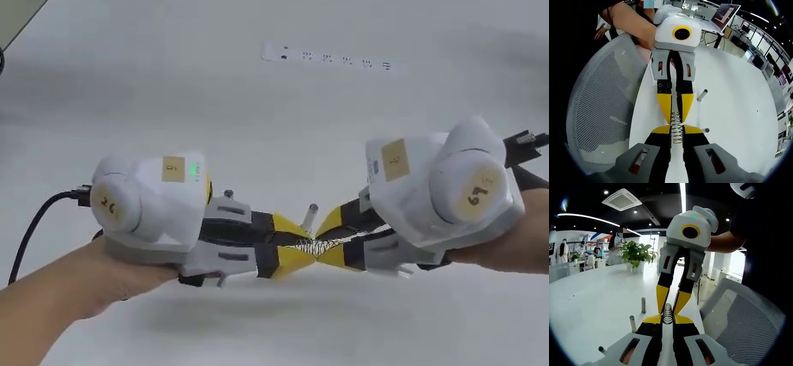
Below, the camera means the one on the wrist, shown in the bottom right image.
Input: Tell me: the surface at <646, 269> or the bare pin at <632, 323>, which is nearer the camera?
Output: The bare pin at <632, 323>
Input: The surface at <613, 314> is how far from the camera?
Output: 201 millimeters
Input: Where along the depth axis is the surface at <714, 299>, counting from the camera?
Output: 265 millimeters
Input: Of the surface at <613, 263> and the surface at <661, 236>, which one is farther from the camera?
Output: The surface at <661, 236>
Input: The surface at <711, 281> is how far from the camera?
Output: 4099 millimeters
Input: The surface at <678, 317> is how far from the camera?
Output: 98 millimeters
